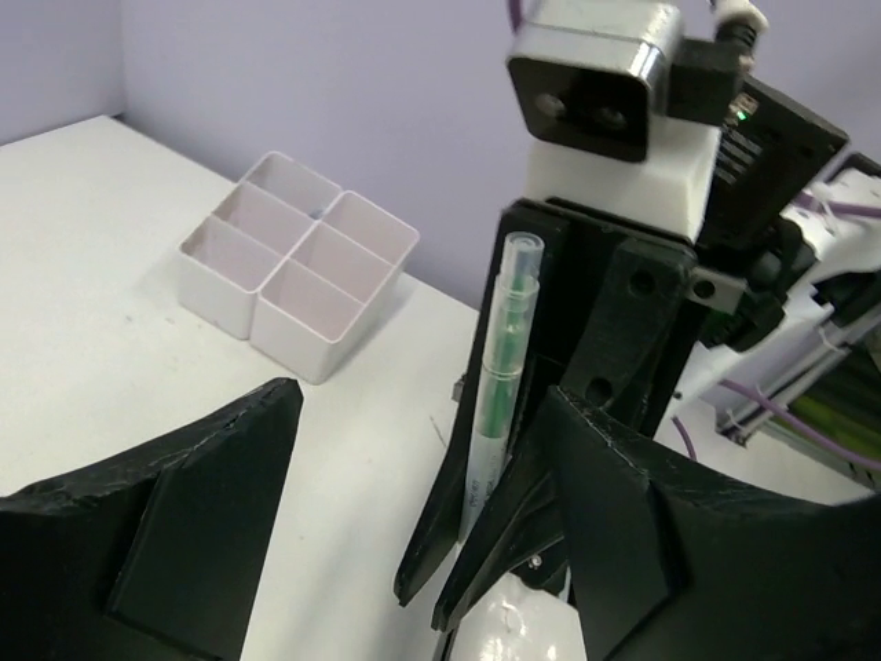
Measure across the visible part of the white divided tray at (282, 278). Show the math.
Physical span ~ 19.1 cm
Edges: (244, 338), (337, 187)
Apparent span = sqrt((337 - 244)**2 + (338 - 187)**2) = 177 px
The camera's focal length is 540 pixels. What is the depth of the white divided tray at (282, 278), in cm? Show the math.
Depth = focal length * physical span / apparent span = 540 * 19.1 / 177 = 58.3 cm
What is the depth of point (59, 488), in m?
0.073
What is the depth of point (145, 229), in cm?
63.1
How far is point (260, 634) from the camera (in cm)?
38.7
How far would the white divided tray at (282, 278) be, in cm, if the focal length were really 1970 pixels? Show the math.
Depth = focal length * physical span / apparent span = 1970 * 19.1 / 177 = 212.6 cm
